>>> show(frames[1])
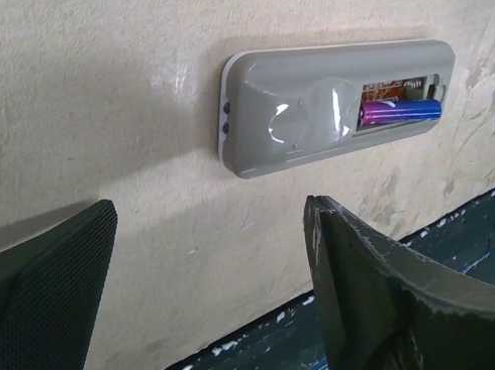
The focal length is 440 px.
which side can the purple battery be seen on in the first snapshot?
right
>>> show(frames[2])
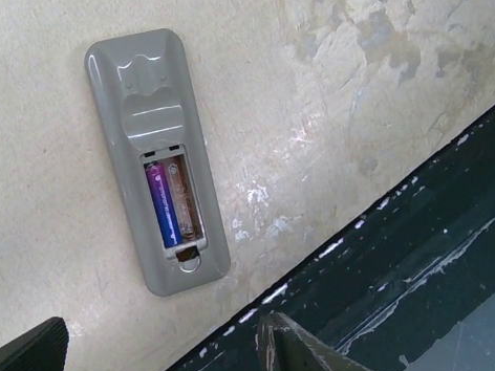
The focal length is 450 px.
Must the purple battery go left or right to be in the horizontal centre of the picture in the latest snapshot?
right
